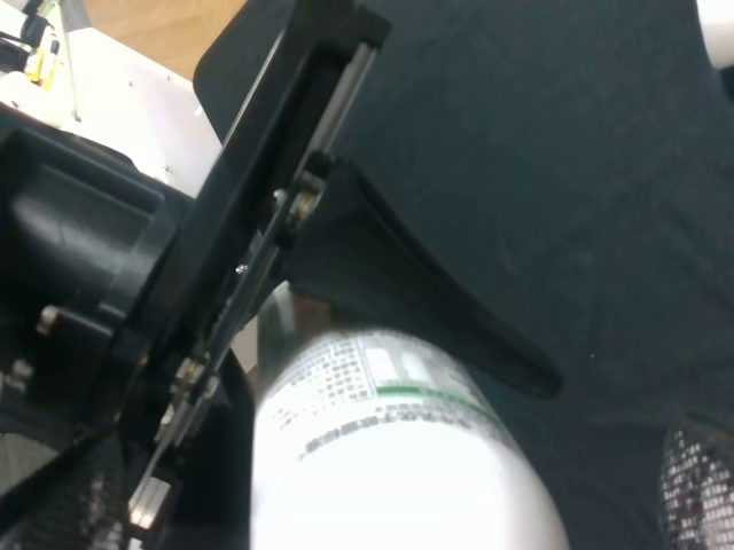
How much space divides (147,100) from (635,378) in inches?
51.42

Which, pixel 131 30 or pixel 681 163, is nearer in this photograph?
pixel 681 163

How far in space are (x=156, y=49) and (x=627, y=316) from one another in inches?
65.84

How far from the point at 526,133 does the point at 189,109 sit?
4.021ft

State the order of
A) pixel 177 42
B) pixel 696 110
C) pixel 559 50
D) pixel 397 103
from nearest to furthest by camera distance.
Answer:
pixel 696 110
pixel 559 50
pixel 397 103
pixel 177 42

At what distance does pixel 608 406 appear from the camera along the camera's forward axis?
38.7cm

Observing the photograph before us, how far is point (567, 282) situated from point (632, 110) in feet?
0.350

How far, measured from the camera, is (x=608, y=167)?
16.09 inches

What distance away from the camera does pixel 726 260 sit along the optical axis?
1.213ft

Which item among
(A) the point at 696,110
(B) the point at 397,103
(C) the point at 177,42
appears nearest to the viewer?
(A) the point at 696,110

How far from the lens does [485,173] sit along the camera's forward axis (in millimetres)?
451

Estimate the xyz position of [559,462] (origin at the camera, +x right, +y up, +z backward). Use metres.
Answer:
(0.111, -0.104, -0.395)

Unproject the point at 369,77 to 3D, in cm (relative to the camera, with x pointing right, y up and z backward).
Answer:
(0.4, 15.2, -52.0)

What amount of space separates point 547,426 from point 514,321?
0.214ft

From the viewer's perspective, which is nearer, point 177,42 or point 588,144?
point 588,144

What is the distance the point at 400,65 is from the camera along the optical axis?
0.505 meters

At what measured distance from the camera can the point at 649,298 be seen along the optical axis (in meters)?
0.386

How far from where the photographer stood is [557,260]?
41.6cm

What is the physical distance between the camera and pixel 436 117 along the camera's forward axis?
1.572 feet

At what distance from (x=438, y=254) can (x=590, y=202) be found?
10.3cm

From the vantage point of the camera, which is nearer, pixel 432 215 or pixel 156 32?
pixel 432 215

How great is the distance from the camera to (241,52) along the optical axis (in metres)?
0.621

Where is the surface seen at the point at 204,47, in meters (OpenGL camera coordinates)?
(-0.399, 0.583, -1.745)
